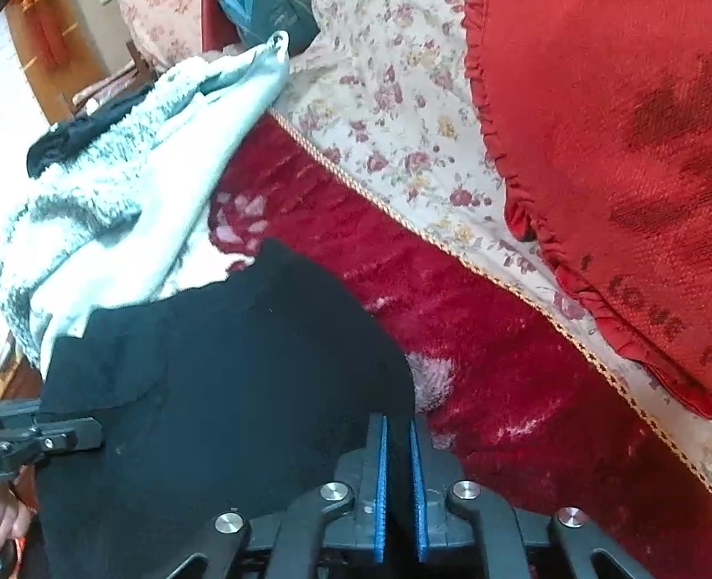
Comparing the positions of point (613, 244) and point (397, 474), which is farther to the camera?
point (613, 244)

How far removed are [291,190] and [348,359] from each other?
0.228 m

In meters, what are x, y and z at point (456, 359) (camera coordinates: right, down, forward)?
(0.043, 0.030, 0.139)

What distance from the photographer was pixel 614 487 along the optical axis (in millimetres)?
84

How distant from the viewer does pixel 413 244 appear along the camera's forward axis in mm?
223

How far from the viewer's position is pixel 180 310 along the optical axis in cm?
21.1

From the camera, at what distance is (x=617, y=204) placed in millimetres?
123

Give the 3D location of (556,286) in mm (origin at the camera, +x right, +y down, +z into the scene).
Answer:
(133, -6, 199)

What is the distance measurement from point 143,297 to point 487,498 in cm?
33.4

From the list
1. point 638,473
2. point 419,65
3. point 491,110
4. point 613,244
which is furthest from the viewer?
point 419,65

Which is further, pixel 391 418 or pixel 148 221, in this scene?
pixel 148 221

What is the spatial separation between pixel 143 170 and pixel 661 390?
486 mm

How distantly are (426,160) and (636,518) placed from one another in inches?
14.09

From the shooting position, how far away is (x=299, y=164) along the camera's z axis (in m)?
0.332

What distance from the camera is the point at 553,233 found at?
184 millimetres

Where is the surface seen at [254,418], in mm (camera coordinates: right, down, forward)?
(-44, 53, 132)

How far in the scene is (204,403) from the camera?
0.481 ft

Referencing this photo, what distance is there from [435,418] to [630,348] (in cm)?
13.1

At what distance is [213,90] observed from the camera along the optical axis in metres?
0.392

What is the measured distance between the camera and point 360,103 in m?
0.402

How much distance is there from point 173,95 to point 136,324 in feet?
0.956

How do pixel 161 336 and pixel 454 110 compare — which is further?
pixel 454 110

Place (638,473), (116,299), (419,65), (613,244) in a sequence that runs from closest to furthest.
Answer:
1. (638,473)
2. (613,244)
3. (116,299)
4. (419,65)
